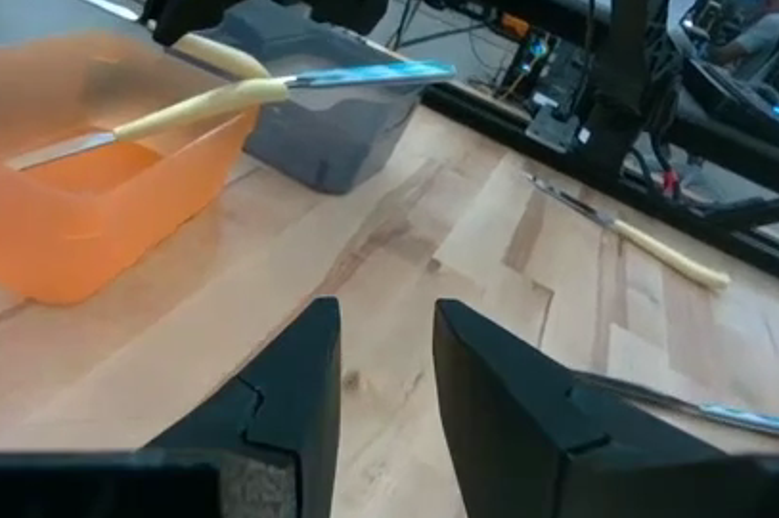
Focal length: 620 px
Which half, bottom or top, does the orange bin near (48, 226) occupy after the frame is given a three-quarter turn clockwise?
(A) top
(B) bottom
(B)
Relative to the orange bin near (48, 226), is steering to the right a move away from or toward it?
(A) away from
(B) toward
(A)
